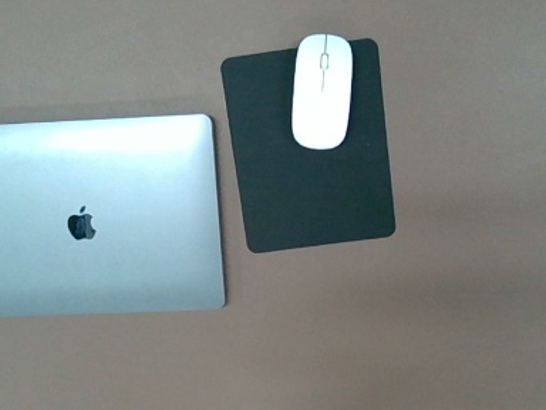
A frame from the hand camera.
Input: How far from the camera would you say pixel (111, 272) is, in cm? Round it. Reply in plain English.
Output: In camera coordinates, pixel (111, 272) has a depth of 62 centimeters.
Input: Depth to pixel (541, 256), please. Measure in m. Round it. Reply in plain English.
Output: From where the picture was taken, pixel (541, 256) is about 0.60 meters away.
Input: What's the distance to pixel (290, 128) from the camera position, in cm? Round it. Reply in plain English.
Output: The distance from the camera to pixel (290, 128) is 59 centimeters.
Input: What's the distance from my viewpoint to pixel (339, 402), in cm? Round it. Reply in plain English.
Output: From the lens, pixel (339, 402) is about 63 centimeters away.
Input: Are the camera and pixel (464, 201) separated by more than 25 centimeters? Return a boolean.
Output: True
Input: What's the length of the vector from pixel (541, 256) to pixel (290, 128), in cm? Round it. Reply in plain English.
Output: From pixel (541, 256) to pixel (290, 128) it is 31 centimeters.
